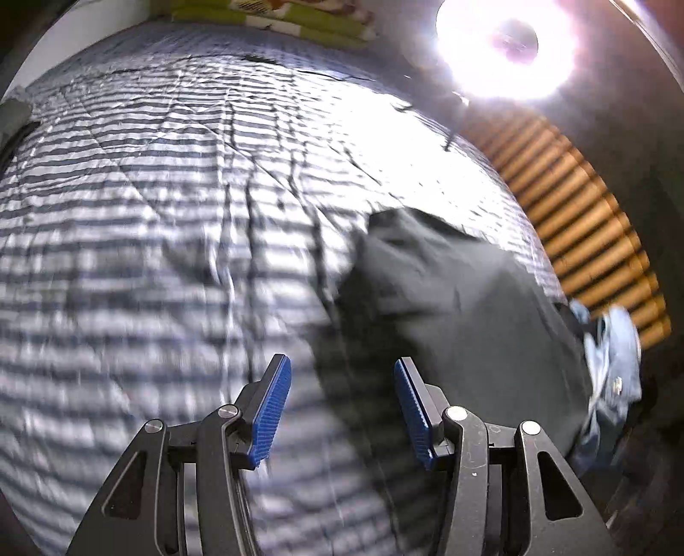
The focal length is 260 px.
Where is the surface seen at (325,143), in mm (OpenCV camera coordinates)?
(-16, -148, 238)

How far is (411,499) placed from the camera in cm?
11.6

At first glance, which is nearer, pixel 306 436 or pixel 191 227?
pixel 306 436

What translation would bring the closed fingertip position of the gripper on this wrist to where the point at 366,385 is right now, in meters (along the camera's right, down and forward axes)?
(0.014, 0.019, 0.011)

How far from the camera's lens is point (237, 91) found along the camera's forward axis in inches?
9.00

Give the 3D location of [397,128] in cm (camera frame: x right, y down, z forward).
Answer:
(8.8, -25.6, 35.5)

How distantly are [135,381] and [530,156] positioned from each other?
0.83 metres

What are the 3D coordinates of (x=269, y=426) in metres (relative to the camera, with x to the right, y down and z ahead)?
(-0.024, 0.046, 0.078)

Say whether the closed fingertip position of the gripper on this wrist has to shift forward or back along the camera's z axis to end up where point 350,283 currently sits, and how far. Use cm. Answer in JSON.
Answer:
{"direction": "forward", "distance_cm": 3.8}

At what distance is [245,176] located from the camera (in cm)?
17.2

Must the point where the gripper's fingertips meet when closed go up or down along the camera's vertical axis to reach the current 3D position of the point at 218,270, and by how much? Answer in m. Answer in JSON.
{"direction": "up", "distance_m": 0.045}

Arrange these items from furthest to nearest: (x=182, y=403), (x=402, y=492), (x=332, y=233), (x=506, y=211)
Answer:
(x=506, y=211) > (x=332, y=233) > (x=402, y=492) > (x=182, y=403)

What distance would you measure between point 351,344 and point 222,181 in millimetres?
141

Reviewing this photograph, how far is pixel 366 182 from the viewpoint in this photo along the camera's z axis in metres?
0.23

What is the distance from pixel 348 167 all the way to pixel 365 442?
227mm

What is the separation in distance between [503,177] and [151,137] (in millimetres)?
782

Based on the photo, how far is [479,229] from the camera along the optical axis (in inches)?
12.08

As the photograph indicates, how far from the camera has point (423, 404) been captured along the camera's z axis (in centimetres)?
7.8

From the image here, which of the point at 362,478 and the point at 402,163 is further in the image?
the point at 402,163

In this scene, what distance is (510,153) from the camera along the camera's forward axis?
0.55m

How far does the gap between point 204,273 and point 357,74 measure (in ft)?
2.04

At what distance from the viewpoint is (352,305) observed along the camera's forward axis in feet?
0.53

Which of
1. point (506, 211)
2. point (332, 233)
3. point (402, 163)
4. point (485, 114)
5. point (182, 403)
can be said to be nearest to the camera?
point (182, 403)

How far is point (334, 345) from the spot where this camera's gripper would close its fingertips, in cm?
1.5

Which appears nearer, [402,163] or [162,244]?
[162,244]

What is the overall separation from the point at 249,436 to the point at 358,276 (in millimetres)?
122

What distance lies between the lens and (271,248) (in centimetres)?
15.5
